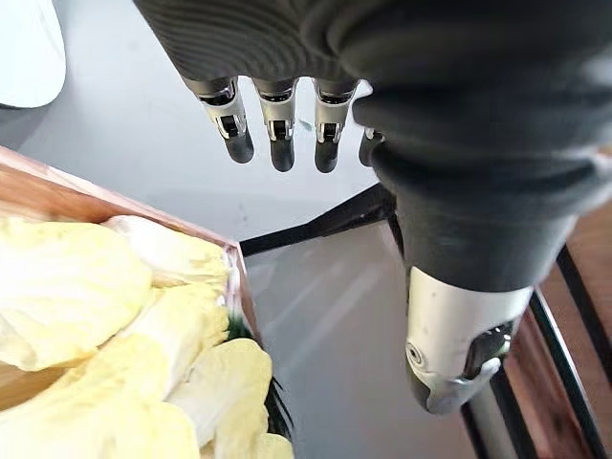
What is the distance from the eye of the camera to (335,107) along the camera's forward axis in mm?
148

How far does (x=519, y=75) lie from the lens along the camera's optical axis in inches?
1.80

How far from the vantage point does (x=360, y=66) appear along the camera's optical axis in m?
0.06

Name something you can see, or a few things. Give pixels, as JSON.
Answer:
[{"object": "cabbages", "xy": [114, 325]}]

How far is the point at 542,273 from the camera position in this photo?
7.1cm

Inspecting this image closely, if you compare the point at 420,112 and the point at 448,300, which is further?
the point at 448,300

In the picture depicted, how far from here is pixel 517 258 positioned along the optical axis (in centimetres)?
6.5

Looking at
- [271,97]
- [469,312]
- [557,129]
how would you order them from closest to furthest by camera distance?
[557,129] → [469,312] → [271,97]

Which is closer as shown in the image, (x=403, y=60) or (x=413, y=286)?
(x=403, y=60)

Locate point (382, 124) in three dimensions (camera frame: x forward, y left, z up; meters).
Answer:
(0.064, -0.015, 0.025)

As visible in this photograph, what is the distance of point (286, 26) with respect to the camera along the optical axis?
6.6 cm

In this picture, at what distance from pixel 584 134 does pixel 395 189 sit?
35 millimetres

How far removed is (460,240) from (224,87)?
0.10 metres

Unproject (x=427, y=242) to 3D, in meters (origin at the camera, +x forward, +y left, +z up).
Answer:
(0.072, -0.028, -0.001)

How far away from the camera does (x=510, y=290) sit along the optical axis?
0.07 meters

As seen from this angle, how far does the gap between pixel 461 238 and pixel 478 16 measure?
0.136 ft

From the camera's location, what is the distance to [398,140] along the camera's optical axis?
0.06 metres

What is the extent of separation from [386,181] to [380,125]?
0.045 ft
